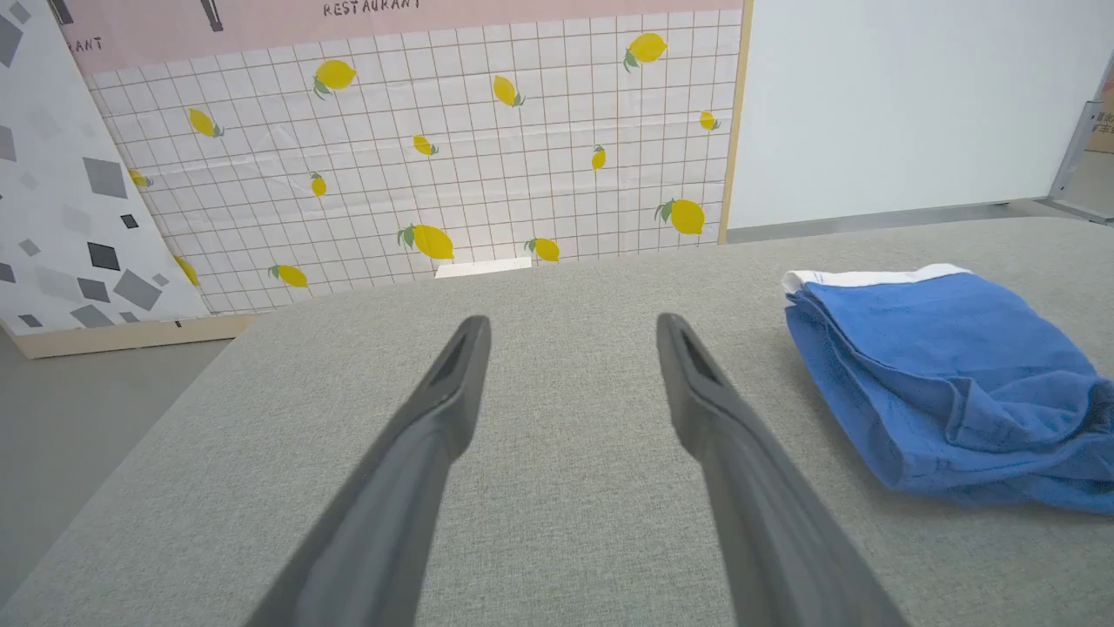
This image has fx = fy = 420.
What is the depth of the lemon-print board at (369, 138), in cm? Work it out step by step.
Real size ≈ 122.9 cm
Endpoints: (136, 172), (735, 85)
Size in the image = √((735 - 136)² + (172 - 85)²) = 605 px
Depth = focal length × real size / size in the image = 420 × 122.9 / 605 = 85.3 cm
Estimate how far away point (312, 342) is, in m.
0.390
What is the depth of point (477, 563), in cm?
20.6
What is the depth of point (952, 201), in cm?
123.5
